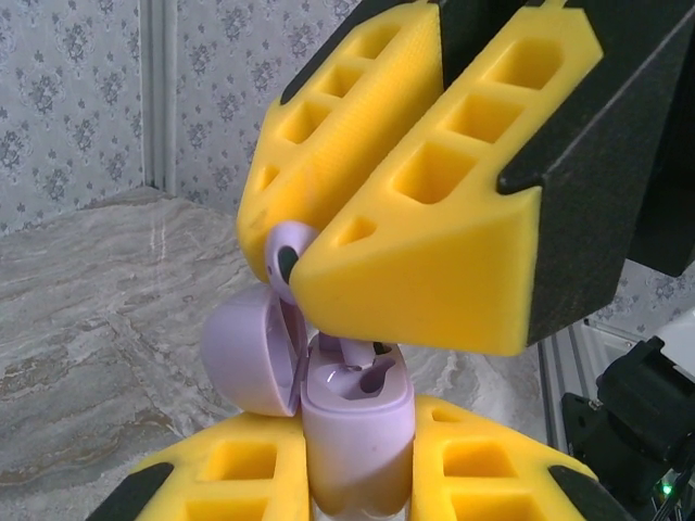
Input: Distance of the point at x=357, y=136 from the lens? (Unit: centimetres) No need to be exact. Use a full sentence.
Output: The z-distance from the camera to the point at x=357, y=136 is 9 cm.
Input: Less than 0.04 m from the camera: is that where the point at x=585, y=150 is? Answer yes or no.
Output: no
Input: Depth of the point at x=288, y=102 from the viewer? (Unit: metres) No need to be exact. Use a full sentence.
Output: The point at x=288, y=102 has a depth from the camera of 0.09 m.
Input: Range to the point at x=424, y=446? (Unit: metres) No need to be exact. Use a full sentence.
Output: The point at x=424, y=446 sits 0.07 m from the camera.
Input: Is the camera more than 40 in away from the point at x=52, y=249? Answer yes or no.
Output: no
